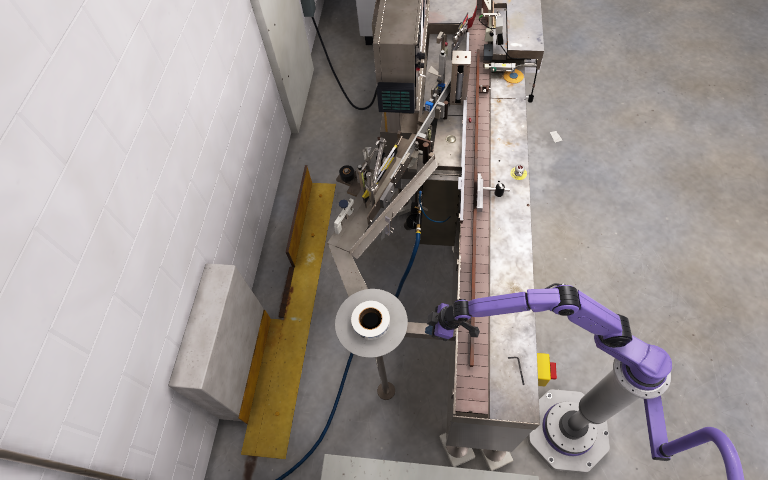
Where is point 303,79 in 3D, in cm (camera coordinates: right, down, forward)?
(-54.3, -108.2, 353.5)

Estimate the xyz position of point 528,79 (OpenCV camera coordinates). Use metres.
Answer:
(0.997, -1.108, 3.619)

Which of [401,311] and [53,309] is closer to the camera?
[53,309]

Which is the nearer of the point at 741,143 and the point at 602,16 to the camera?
the point at 741,143

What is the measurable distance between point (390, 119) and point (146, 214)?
1164 mm

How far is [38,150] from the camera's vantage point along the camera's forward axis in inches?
52.22

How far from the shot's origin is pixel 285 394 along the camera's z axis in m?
2.616

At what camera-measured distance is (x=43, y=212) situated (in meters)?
1.356

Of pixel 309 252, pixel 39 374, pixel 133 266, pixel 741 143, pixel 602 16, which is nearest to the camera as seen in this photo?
pixel 39 374

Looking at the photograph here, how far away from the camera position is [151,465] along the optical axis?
1965mm

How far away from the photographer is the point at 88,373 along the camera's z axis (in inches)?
61.88

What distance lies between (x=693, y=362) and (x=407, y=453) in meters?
1.475

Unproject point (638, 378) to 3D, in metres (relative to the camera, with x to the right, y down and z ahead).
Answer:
(0.757, 0.412, 1.560)

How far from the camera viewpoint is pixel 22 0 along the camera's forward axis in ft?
4.099

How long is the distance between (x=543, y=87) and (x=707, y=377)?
2.050 metres

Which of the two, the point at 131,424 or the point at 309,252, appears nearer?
the point at 131,424

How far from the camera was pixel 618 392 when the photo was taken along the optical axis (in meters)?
1.696

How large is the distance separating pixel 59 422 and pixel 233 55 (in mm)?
1734

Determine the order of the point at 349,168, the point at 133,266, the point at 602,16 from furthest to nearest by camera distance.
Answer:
the point at 602,16
the point at 349,168
the point at 133,266

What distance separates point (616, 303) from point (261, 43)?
2.355 m

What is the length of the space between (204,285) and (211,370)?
0.369 metres

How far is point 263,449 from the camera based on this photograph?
8.171 feet

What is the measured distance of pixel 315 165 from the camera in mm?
3349
